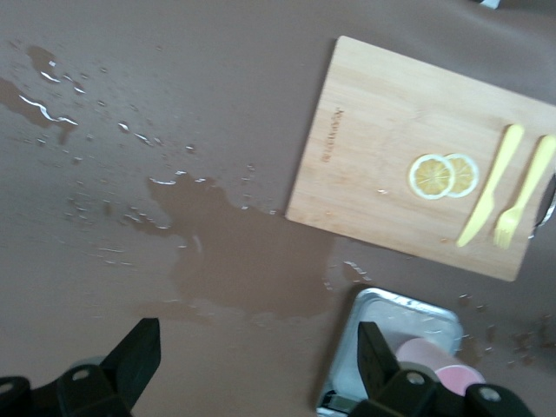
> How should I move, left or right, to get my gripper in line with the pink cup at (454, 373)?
right
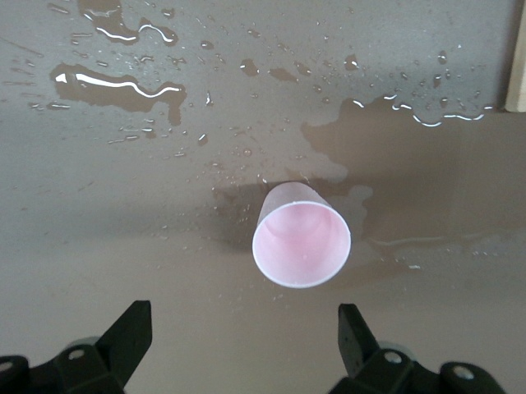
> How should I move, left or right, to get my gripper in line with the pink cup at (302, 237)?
right
